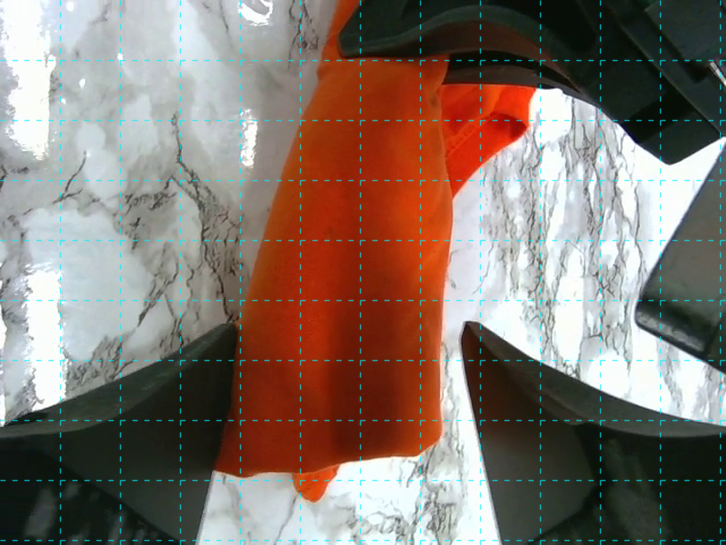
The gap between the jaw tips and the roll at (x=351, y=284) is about two centimetres.
